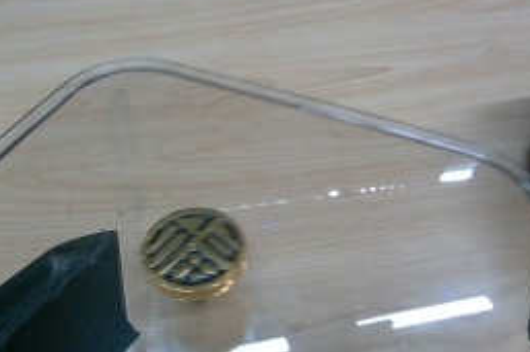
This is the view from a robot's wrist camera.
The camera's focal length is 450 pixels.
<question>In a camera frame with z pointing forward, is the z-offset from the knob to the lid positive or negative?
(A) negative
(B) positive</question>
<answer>(B)</answer>
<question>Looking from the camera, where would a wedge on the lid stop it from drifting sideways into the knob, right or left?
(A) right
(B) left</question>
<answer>(B)</answer>
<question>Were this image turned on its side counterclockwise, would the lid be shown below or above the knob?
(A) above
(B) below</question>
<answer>(A)</answer>
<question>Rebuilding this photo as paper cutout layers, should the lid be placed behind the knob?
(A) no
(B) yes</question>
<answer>(B)</answer>
